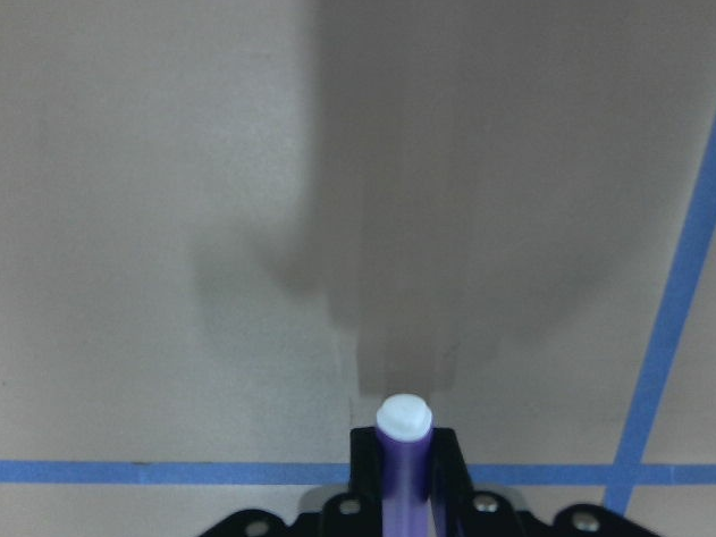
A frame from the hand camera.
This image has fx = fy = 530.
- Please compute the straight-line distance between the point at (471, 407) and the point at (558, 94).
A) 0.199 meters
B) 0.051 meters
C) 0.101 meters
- C
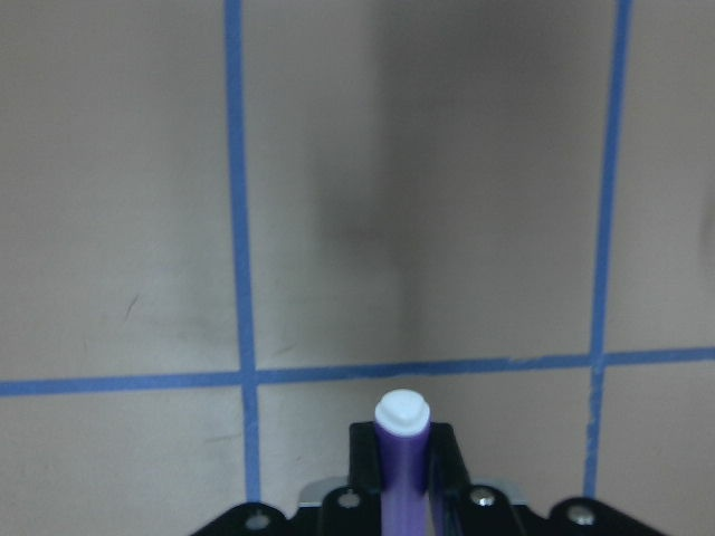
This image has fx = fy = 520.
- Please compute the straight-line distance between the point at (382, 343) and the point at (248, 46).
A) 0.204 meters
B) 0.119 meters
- A
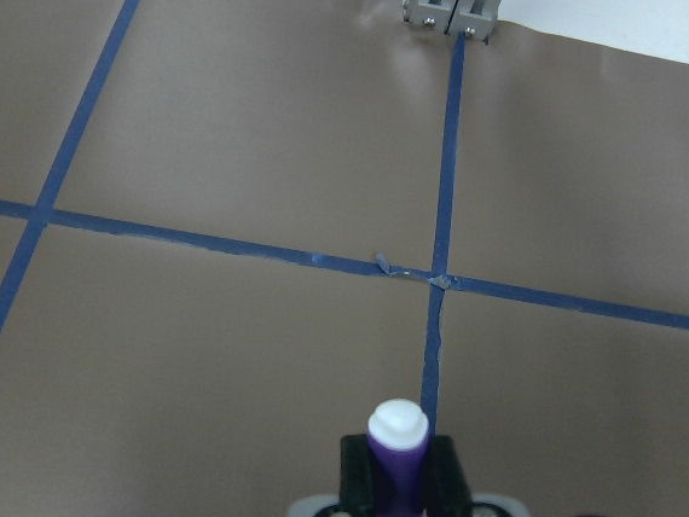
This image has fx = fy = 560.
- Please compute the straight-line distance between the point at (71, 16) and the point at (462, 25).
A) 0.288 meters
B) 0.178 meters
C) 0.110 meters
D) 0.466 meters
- A
